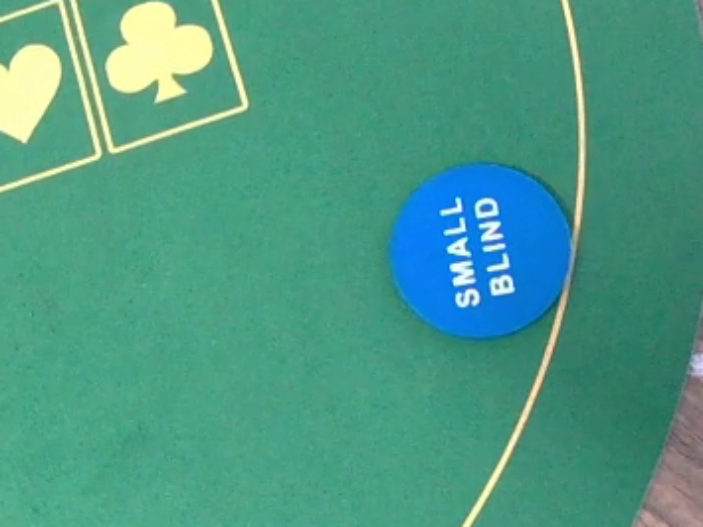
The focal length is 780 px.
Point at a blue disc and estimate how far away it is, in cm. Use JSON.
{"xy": [480, 242], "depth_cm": 21.0}
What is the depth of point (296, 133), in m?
0.224
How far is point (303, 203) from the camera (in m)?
0.220
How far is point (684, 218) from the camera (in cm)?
21.2
